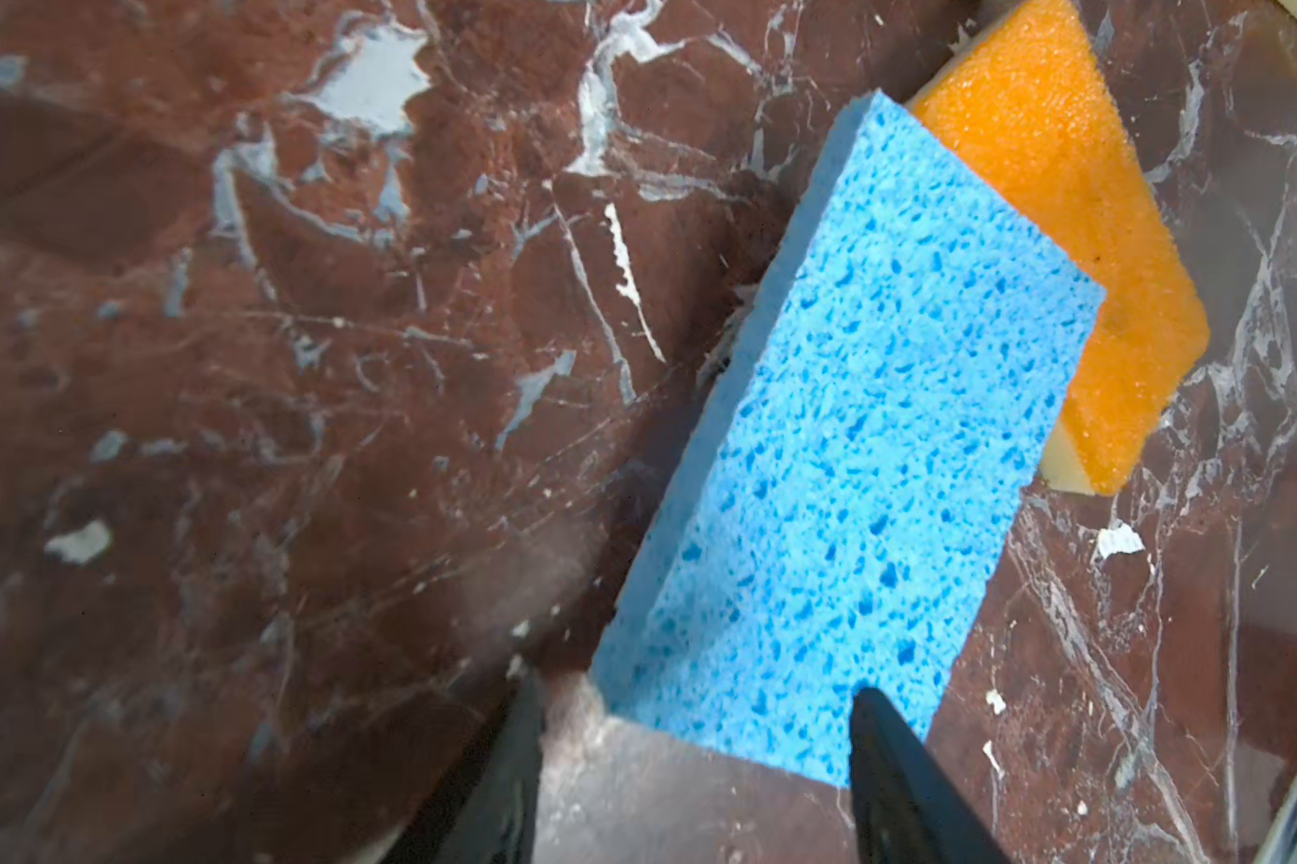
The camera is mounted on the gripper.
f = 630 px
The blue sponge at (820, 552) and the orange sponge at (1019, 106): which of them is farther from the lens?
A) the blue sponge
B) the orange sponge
B
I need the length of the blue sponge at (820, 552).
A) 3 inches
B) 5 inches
B
